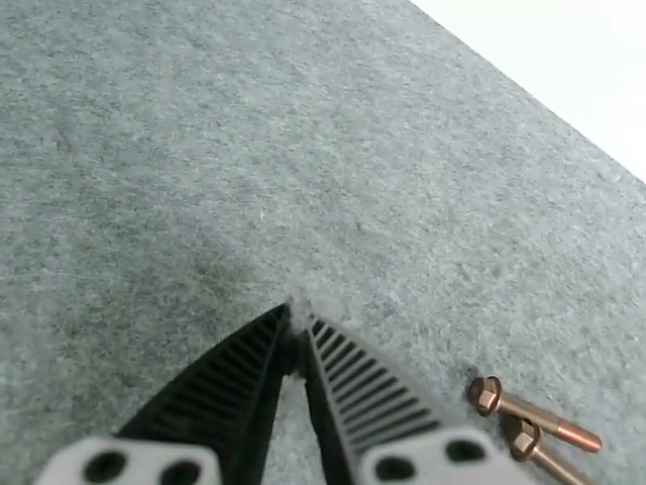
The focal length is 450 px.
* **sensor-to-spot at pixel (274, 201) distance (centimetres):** 26.7
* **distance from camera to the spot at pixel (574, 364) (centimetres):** 26.3
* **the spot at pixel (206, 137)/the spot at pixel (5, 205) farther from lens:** spot at pixel (206, 137)
